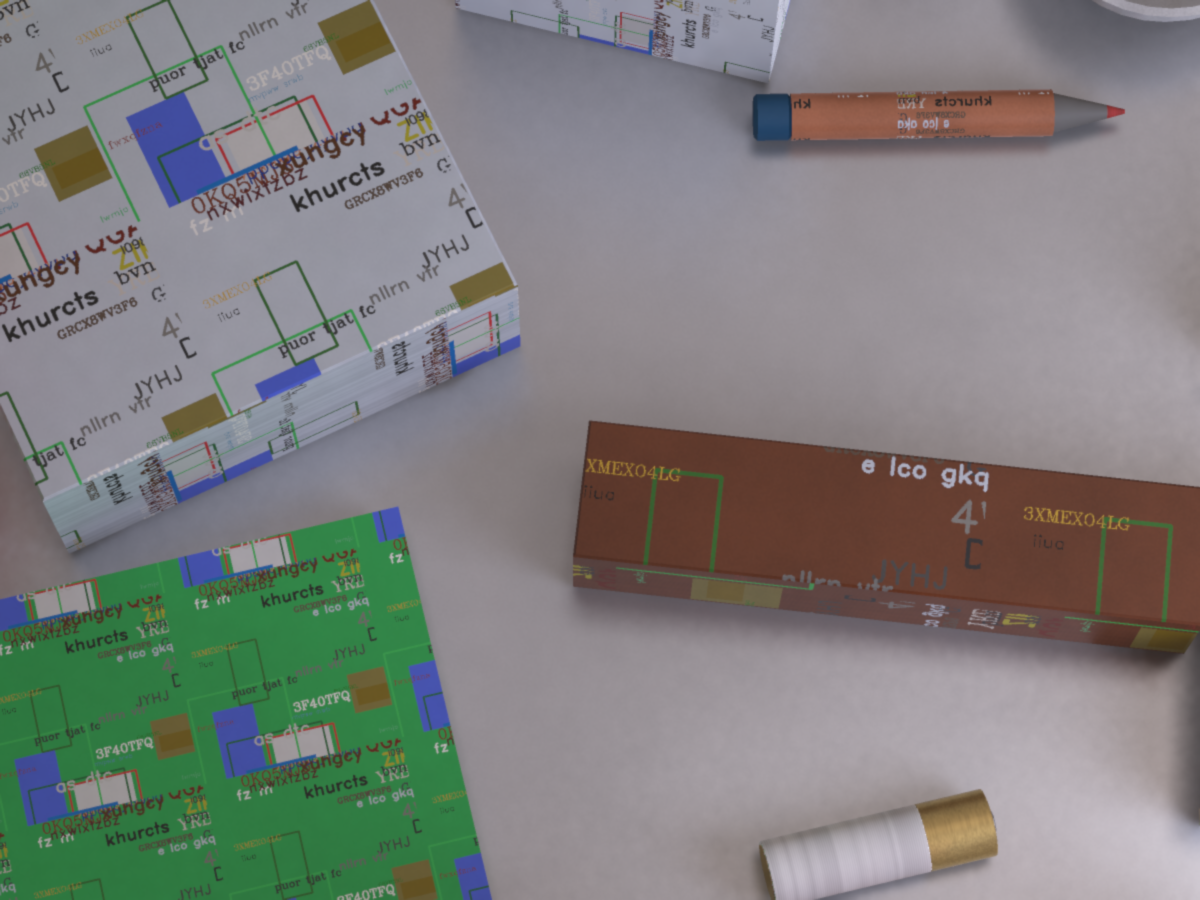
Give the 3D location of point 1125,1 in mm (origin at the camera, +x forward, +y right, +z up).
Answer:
(1207, 167, 143)

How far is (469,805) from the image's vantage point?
1150mm

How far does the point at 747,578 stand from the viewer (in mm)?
1153

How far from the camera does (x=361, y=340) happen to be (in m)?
1.144

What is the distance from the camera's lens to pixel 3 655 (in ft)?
3.812

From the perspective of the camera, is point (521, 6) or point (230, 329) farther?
point (521, 6)

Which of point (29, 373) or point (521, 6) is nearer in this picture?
point (29, 373)

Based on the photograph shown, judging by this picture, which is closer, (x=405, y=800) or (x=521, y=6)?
(x=405, y=800)

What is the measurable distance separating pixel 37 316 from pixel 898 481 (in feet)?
0.874

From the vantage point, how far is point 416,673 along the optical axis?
1.161 metres

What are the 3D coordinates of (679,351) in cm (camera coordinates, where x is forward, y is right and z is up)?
(120.9, 2.5, 3.1)

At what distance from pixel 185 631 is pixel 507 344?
13.7 cm

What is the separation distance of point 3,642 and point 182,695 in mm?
58

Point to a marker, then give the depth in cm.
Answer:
(921,114), 121.7 cm

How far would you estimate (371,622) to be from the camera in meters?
1.165

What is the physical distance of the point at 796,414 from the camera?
47.38 inches

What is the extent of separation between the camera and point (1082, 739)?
1174mm

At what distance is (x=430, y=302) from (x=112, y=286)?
0.097m

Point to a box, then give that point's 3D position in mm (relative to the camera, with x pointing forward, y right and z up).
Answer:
[889,537], at (1153, 88, -27)
